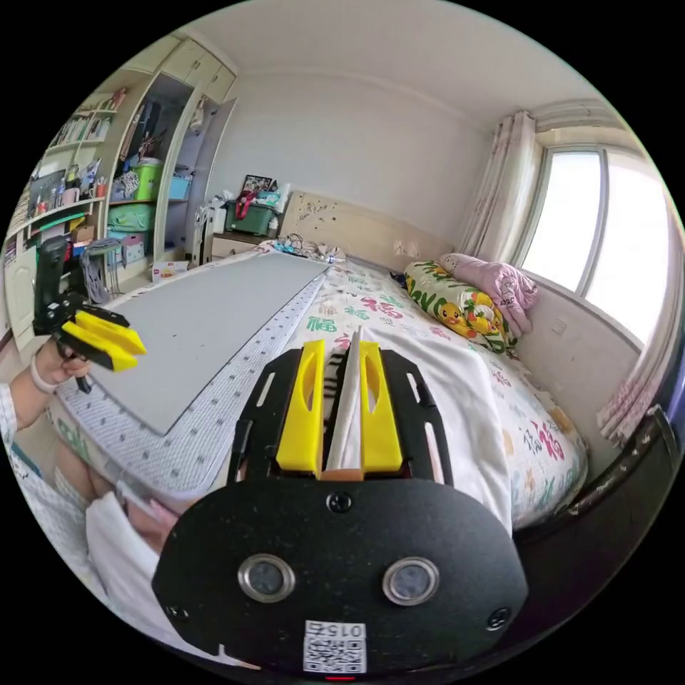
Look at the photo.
> Could you estimate how far the surface at (198, 197) is from the camera?
6.3 ft
> Could you estimate how far the surface at (168, 420) is from the camera?
0.9 ft
> Could you estimate how far the surface at (306, 196) is from the camera?
6.9 ft
> Could you estimate how far the surface at (367, 262) is from the camera?
8.1 ft
> Could you estimate how far the surface at (193, 347) is from the camera?
1.4 ft
> Could you estimate how far the surface at (217, 200) is from the camera?
5.6 ft
> For this image, determine the depth of the surface at (496, 252).
5.0 ft
